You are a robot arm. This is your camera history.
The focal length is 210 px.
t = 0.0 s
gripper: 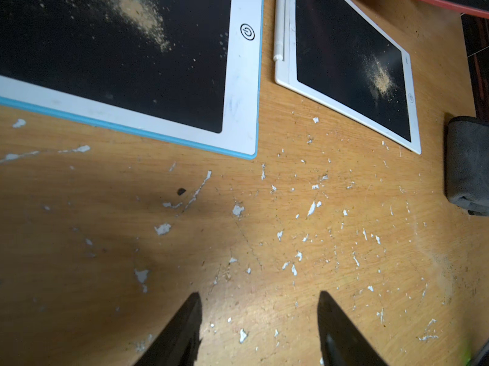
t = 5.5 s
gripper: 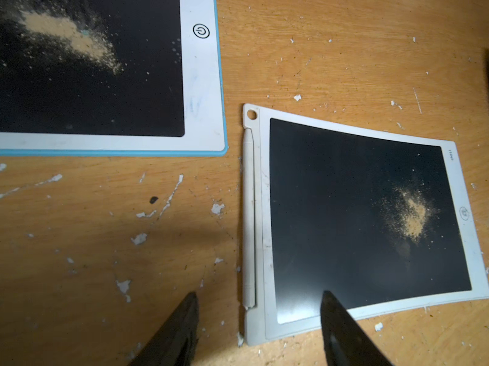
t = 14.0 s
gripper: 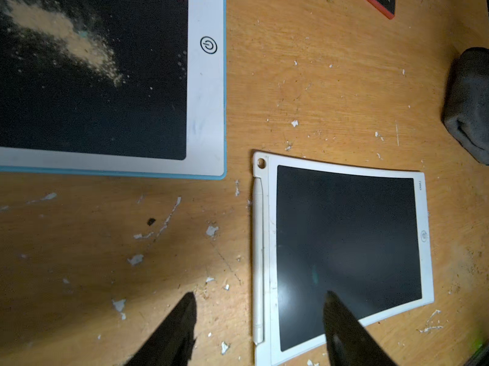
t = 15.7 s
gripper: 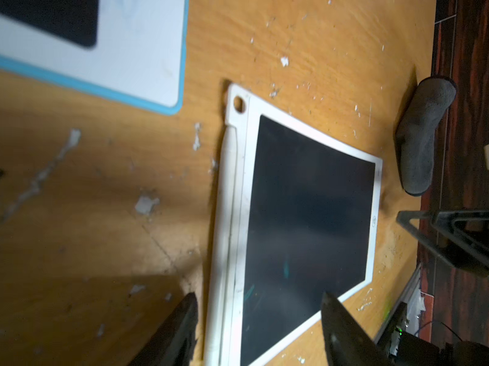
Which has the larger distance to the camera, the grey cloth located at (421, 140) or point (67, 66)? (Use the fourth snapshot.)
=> Probably the grey cloth located at (421, 140).
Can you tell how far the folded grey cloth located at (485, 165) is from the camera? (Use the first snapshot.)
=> It's roughly 31.5 centimetres from the lens.
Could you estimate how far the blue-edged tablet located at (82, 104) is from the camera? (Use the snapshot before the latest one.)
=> It's about 12.9 centimetres away.
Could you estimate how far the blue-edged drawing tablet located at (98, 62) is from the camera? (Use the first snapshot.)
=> Close to 11.7 centimetres.
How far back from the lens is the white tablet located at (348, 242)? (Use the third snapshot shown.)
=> Roughly 20.2 centimetres from the viewpoint.
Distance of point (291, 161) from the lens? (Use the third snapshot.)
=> Somewhere near 18.4 centimetres.
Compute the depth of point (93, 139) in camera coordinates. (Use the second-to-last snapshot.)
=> 12.9 centimetres from the camera.
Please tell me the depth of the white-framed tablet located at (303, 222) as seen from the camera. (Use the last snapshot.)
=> Looks like 15.8 centimetres.
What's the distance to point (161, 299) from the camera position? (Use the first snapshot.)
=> 12.0 centimetres from the camera.
